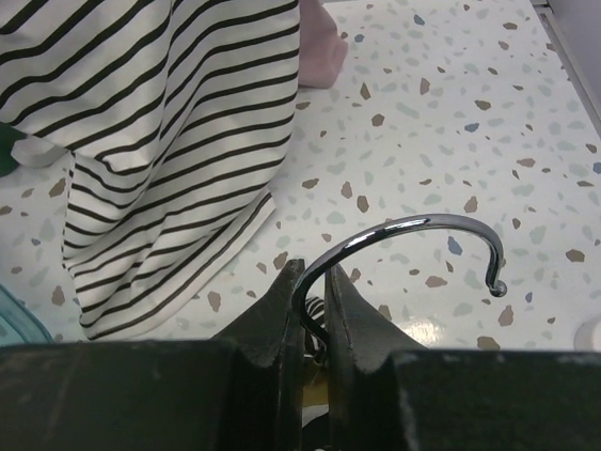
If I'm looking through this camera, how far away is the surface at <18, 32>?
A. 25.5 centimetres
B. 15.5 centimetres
A
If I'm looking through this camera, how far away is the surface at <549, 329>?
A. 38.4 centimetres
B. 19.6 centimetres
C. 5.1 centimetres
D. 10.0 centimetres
A
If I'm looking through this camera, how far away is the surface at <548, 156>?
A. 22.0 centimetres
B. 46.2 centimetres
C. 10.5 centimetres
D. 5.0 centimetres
B
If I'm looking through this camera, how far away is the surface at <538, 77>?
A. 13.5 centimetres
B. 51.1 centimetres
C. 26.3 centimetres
B
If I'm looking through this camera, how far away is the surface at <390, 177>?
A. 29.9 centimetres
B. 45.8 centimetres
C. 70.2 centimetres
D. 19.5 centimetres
B
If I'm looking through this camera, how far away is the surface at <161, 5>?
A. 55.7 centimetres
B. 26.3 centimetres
B
